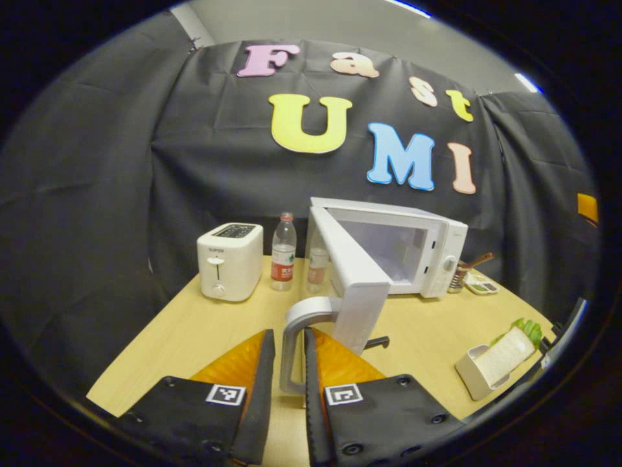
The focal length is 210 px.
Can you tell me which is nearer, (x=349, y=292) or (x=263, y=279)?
(x=349, y=292)

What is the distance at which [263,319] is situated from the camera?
1.416ft

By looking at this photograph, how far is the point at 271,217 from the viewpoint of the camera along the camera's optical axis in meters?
0.81

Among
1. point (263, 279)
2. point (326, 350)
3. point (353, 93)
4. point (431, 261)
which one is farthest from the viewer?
point (353, 93)

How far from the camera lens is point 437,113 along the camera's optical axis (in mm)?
796

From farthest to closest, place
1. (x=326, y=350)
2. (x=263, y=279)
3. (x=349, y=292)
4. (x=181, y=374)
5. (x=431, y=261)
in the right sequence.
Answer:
(x=263, y=279)
(x=431, y=261)
(x=181, y=374)
(x=349, y=292)
(x=326, y=350)

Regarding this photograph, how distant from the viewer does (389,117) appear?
2.553 feet

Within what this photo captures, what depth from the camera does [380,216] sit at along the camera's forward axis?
46.6 centimetres

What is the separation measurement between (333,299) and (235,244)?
0.36 metres

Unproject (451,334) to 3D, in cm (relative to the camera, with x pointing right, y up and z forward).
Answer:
(36.5, -28.2, 37.5)

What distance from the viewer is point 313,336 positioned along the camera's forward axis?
131 mm

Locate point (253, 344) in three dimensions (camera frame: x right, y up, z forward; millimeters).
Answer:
(-36, -83, 116)

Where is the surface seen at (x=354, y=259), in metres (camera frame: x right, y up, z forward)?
(0.037, -0.025, 0.171)

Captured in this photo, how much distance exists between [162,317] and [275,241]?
0.38m

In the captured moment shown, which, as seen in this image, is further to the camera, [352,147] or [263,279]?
[352,147]

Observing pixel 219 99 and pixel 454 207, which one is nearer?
pixel 219 99

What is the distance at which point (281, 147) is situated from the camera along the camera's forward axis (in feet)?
2.41

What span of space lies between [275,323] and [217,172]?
0.65 metres

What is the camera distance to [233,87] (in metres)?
0.66

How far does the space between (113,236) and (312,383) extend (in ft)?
2.53

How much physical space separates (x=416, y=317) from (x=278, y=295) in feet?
1.28

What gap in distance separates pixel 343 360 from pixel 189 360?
338 mm

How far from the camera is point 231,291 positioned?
468 millimetres
